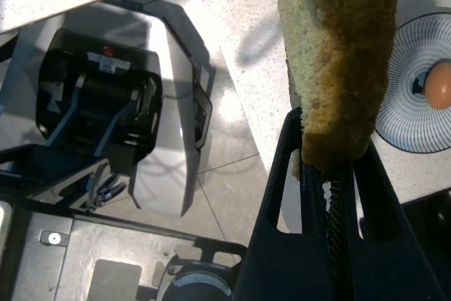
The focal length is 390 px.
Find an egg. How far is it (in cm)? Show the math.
Position in the image: (444, 80)
Edge pixels: (442, 62), (442, 109)
Apparent size = 109 - 62 = 47 px
Physical size ≈ 5.6 cm
Distance from the camera = focal length × physical size / apparent size = 390 × 5.6 / 47 = 46.5 cm
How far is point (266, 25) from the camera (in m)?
0.46
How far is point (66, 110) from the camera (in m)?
1.07
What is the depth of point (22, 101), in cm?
106.7
